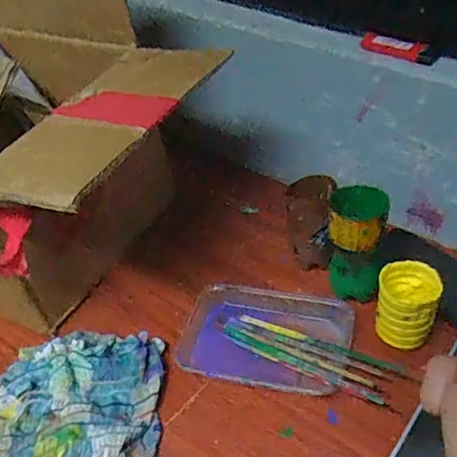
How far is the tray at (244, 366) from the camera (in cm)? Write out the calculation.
Edges: (187, 321), (348, 347)
Real size: about 16.5 cm
Size in the image = sqrt((348 - 187)^2 + (347 - 321)^2) = 163 px
Focal length: about 540 px
Distance from the camera = focal length * real size / size in the image = 540 * 16.5 / 163 = 54.7 cm
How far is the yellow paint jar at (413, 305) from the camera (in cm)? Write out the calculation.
Edges: (409, 260), (409, 350)
Real size: about 8.8 cm
Size in the image = 350 - 260 = 90 px
Distance from the camera = focal length * real size / size in the image = 540 * 8.8 / 90 = 52.8 cm
